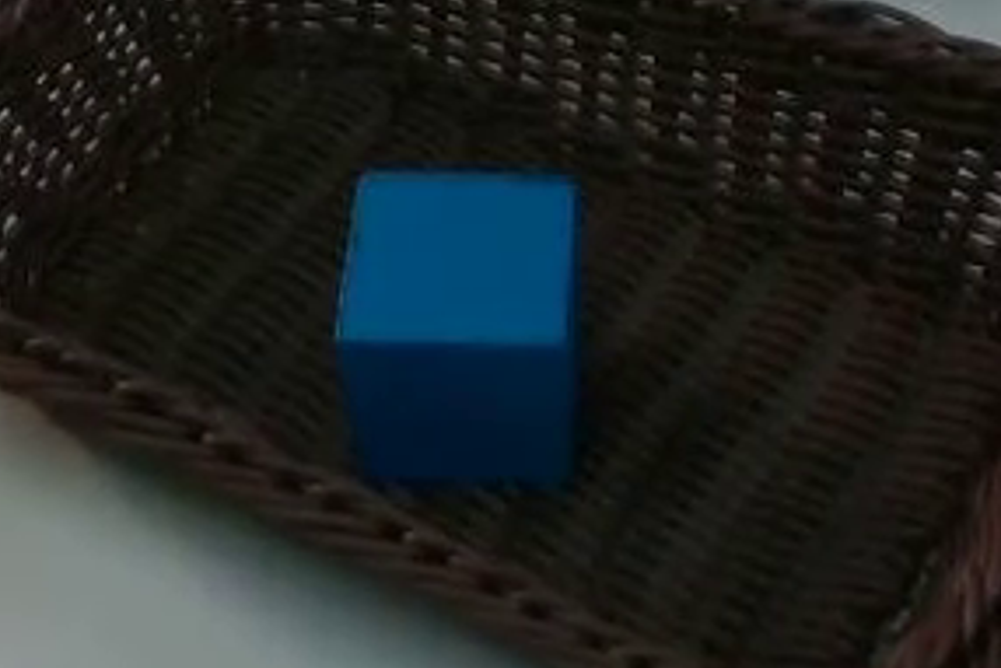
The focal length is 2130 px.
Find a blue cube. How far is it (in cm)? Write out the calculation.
Position in the image: (460, 295)
Endpoints: (456, 173), (456, 484)
Span in pixels = 484 - 173 = 311 px
True span ≈ 7.0 cm
Depth = focal length · true span / span in pixels = 2130 · 7.0 / 311 = 47.9 cm
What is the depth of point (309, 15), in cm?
57.6
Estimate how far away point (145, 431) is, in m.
0.440
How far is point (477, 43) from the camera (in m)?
0.554
